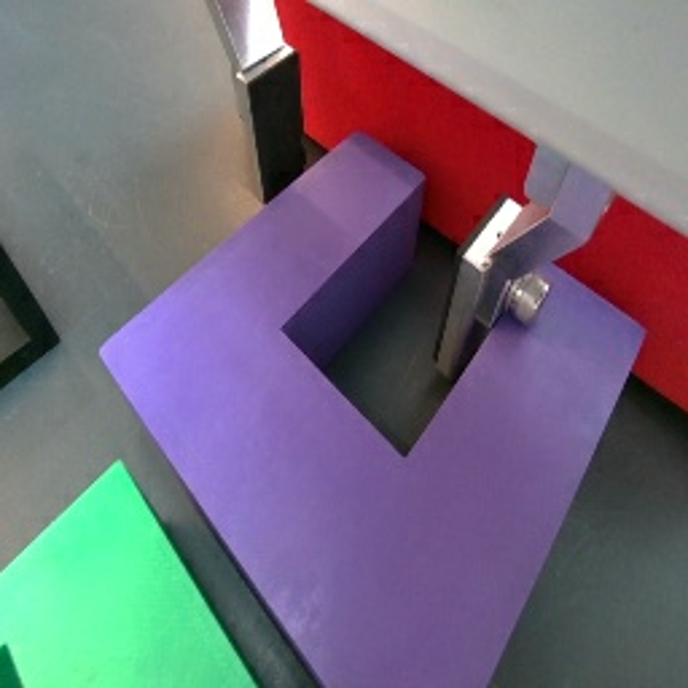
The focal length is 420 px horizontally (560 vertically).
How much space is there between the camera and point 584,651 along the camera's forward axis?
10.0cm

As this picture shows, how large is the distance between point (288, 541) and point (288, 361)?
0.033m

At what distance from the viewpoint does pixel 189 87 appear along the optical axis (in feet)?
0.714

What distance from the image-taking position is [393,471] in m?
0.089

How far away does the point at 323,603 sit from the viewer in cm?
7.7

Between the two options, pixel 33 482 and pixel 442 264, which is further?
pixel 442 264

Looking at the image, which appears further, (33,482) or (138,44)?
(138,44)

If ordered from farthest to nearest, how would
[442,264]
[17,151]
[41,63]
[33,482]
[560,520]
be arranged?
1. [41,63]
2. [17,151]
3. [442,264]
4. [33,482]
5. [560,520]

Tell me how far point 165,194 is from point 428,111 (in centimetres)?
11.1

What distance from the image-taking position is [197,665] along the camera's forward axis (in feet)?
0.238

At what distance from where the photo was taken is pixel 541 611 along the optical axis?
0.104 meters

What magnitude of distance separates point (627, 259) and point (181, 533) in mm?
136

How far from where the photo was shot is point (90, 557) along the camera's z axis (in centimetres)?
8.1

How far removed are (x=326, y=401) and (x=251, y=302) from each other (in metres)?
0.030

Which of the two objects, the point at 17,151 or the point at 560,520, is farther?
the point at 17,151

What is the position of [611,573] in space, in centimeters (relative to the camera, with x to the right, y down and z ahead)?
(7.2, 4.5, 10.8)

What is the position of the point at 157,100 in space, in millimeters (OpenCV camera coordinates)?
(-91, -93, 212)

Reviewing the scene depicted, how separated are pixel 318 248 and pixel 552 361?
0.065 meters

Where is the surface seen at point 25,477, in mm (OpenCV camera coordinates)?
(-89, 29, 119)

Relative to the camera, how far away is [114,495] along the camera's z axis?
0.086 meters

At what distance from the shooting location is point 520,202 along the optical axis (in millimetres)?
132

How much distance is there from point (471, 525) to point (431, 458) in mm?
13

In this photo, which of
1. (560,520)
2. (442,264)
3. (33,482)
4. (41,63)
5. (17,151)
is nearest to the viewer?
(560,520)
